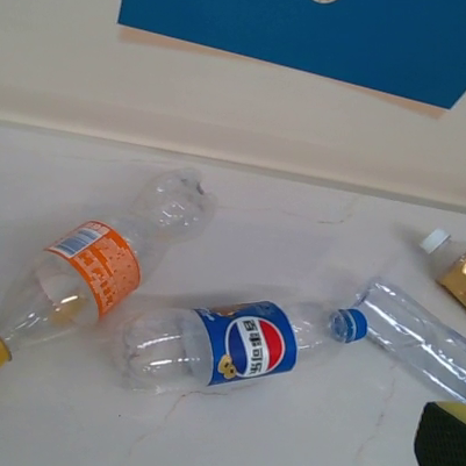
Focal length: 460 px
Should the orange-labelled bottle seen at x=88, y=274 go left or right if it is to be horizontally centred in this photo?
right

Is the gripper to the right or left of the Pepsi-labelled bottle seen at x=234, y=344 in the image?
left

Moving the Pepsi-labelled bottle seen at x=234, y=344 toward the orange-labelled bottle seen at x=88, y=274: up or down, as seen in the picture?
up

